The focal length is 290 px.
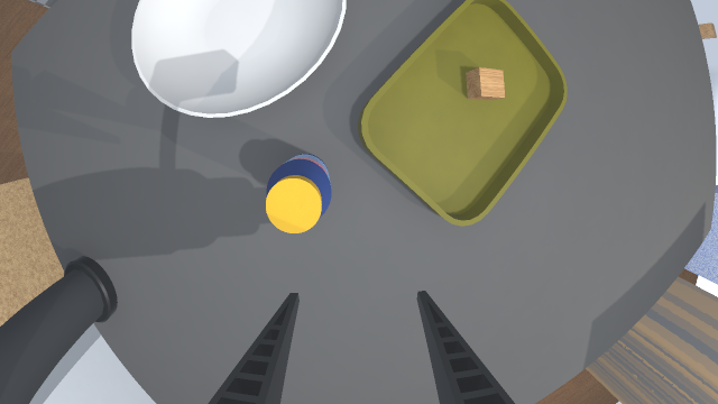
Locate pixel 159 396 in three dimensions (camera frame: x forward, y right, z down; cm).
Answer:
(30.9, -31.0, 30.3)

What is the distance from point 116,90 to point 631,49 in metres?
0.73

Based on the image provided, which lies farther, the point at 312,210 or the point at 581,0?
the point at 581,0

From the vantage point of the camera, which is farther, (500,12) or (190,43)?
(500,12)

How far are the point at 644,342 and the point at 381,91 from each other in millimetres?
1097

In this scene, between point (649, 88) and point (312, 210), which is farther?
point (649, 88)

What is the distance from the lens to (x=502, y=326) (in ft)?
1.13

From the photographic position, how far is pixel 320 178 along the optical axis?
17.7cm

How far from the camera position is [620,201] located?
33.6 centimetres

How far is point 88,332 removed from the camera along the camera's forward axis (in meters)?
1.02

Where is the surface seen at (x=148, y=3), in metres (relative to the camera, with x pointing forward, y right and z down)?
(0.175, -0.193, -0.182)

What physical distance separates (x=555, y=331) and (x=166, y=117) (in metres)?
0.61

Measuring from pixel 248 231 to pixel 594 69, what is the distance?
0.49 meters

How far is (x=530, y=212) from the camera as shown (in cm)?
31.2

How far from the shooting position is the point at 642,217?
35.5 centimetres

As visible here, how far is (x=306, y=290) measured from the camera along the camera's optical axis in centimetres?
29.5

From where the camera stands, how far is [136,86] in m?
0.23
